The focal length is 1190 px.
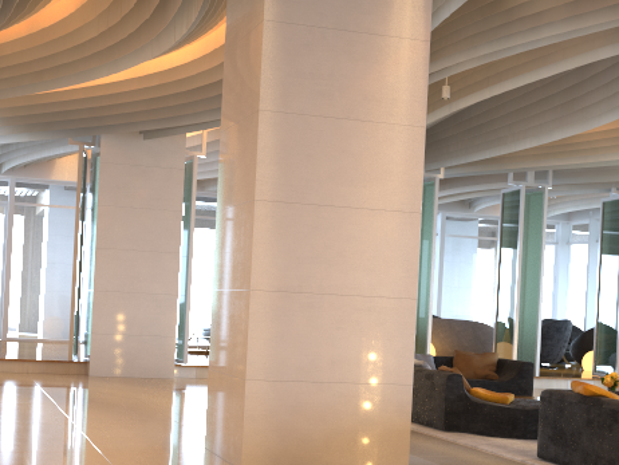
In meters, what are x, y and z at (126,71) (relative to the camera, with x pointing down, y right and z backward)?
(-2.01, -2.30, -15.22)

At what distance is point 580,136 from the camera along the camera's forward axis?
17145mm

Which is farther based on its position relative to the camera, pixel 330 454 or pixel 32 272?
pixel 32 272

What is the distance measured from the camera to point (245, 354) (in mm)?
8242

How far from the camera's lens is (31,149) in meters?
20.7

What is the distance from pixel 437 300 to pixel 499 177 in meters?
6.19

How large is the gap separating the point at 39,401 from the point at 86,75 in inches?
141

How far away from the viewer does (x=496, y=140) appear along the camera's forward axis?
55.8ft

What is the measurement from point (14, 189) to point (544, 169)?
11.3 metres

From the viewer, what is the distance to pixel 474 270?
27.5m

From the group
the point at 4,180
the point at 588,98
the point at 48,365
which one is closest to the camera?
the point at 588,98

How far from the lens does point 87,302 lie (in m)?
18.0

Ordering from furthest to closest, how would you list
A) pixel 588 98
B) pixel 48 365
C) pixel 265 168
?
pixel 48 365 > pixel 588 98 > pixel 265 168

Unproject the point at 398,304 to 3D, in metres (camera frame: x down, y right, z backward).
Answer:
(0.52, 0.64, -8.55)

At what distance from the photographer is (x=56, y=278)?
2483 centimetres

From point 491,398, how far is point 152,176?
791cm

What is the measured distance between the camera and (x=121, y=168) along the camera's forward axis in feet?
57.9

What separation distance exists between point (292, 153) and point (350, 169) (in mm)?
438

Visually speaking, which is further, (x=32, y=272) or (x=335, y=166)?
(x=32, y=272)

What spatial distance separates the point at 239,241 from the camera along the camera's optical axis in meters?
8.66

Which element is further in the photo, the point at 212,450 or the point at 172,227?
the point at 172,227

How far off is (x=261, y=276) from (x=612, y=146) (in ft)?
32.5

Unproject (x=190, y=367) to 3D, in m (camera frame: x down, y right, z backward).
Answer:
(2.07, -1.81, -18.09)
